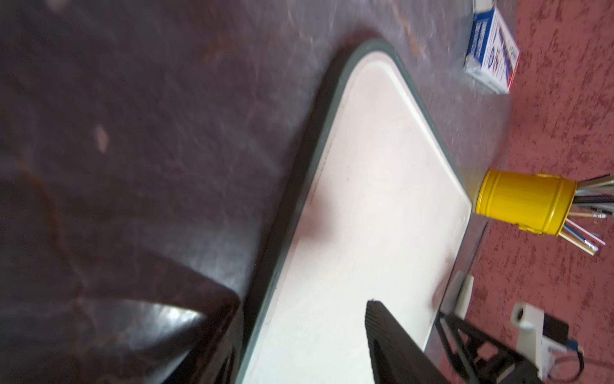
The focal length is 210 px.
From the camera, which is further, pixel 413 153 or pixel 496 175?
pixel 496 175

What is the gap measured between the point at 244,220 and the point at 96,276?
46 millimetres

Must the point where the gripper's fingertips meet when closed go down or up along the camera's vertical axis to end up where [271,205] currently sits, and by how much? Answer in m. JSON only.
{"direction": "up", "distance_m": 0.044}

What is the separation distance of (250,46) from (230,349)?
0.339 ft

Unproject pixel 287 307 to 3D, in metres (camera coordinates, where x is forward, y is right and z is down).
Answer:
(0.112, -0.009, 0.057)

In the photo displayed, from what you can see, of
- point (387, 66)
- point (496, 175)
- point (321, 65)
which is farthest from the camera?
point (496, 175)

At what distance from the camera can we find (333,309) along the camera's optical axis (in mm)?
138

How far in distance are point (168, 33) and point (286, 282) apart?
0.332 ft

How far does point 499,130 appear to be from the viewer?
1.353ft

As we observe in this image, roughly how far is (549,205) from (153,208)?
1.782 feet

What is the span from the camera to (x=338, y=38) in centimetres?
10.0

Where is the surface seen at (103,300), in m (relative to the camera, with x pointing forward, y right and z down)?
(0.064, -0.060, 0.031)

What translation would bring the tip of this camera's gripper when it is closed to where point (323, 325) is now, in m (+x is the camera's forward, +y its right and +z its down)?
(0.039, 0.012, 0.029)

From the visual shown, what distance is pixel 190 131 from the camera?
6.9cm

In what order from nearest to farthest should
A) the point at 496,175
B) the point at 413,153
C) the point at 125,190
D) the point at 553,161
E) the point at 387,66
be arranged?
the point at 125,190 → the point at 387,66 → the point at 413,153 → the point at 496,175 → the point at 553,161

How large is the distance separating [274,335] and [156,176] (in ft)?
0.30

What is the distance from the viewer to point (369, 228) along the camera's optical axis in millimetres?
144

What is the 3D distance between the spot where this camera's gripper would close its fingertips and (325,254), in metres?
0.03

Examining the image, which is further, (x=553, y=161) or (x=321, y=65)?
(x=553, y=161)

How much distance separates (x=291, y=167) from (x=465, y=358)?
36.2 centimetres

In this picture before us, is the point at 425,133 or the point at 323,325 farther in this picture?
the point at 425,133

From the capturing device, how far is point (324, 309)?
13.2 cm

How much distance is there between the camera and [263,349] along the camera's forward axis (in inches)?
4.18

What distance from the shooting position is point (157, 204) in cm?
6.7

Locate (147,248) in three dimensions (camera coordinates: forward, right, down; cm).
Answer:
(6.8, -5.0, 1.7)

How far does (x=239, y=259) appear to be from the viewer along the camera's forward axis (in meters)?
0.09

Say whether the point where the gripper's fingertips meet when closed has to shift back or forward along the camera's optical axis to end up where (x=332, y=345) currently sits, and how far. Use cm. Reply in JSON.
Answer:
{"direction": "forward", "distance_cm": 4.9}
